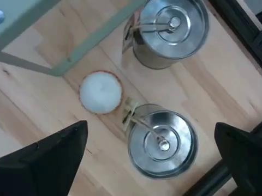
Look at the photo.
Find the left/right offset of the silvery jar @ (161, 142) relative to the tips of the gripper. (in millimetres) A rough figure will do. Just the number. Use signs: + is right.
=> 18
Find the left/right offset of the orange-rimmed tealight cup @ (100, 93) relative to the tips of the gripper. (in millimetres) A rough figure will do. Just the number. Positive means right.
=> -57
In the approach direction, what's the distance between the fingertips and the orange-rimmed tealight cup @ (100, 93), in millimetres? A rough figure will do. Just the number.
=> 130
